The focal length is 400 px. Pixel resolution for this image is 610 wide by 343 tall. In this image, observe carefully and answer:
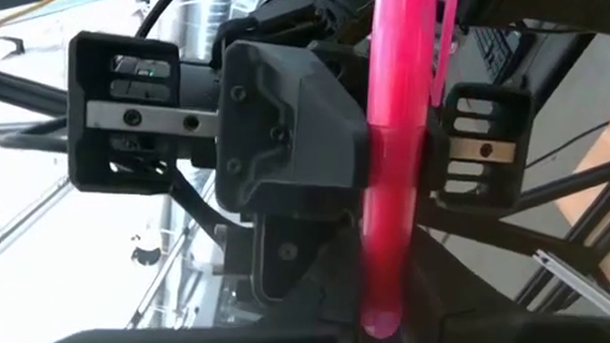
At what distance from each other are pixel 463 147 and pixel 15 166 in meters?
3.62

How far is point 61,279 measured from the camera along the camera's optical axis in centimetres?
322.3

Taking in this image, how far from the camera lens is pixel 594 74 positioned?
1998 mm

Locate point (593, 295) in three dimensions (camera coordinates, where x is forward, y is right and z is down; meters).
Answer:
(0.570, 0.438, 0.188)

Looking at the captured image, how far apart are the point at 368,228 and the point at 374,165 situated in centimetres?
1.4

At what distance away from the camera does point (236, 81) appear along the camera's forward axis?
0.456 ft

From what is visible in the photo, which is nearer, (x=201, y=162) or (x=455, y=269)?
(x=455, y=269)

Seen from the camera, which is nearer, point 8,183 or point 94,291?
point 8,183

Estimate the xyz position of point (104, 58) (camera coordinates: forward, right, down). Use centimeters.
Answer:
(15.9, -7.6, -4.3)

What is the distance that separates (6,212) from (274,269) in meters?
3.48

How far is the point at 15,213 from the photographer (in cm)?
300.0

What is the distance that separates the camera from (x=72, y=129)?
0.15m

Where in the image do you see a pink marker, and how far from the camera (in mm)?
[390, 135], 82 mm

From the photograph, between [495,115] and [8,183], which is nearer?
[495,115]

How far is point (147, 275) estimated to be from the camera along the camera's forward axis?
4.02 metres

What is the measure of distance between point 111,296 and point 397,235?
408.1 cm

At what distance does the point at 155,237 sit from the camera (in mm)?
4074

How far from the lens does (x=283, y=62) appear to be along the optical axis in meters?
0.12
